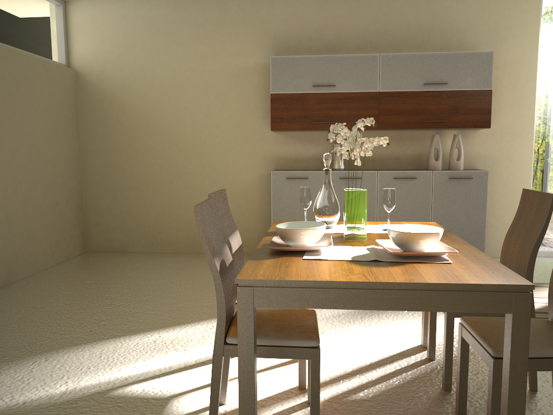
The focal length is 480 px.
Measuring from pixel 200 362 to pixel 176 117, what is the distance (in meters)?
3.53

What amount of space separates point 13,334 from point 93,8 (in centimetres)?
396

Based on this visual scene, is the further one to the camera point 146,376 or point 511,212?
point 511,212

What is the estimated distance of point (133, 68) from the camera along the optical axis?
18.5ft

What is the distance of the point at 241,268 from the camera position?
274 cm

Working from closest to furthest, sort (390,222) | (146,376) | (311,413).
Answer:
1. (311,413)
2. (146,376)
3. (390,222)

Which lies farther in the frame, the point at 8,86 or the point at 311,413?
the point at 8,86

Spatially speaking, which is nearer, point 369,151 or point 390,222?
point 369,151

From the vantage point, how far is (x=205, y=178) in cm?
570

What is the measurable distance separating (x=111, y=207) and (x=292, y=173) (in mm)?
2309

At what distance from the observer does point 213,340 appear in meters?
3.14

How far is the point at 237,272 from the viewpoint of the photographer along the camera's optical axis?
2637 millimetres

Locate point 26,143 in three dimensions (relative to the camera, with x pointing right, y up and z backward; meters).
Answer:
(-2.48, 0.63, -4.75)

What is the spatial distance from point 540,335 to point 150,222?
4695 mm

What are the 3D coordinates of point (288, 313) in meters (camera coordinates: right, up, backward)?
(0.05, -0.49, -2.23)

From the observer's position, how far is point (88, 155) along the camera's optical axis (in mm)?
5809

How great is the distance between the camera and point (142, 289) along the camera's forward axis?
432 centimetres

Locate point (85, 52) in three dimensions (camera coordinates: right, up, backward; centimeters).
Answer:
(-226, 184, -566)

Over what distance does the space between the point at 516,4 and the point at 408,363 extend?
430 cm

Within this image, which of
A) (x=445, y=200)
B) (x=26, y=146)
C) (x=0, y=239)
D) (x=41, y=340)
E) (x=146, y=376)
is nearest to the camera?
(x=146, y=376)

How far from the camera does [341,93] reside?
5.11 metres

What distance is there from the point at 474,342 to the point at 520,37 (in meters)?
4.38

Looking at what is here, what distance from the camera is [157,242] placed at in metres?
5.85
